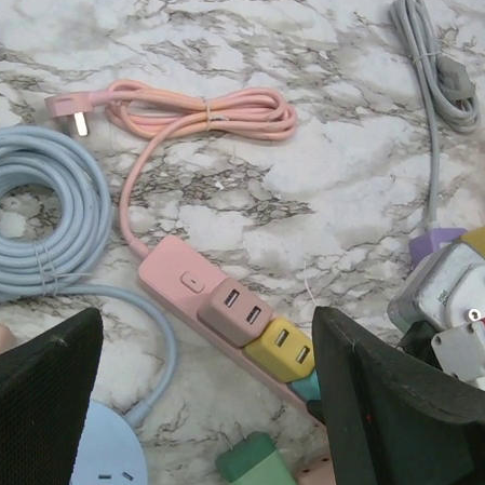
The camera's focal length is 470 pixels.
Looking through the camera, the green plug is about 0.323 m away.
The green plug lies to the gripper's right.
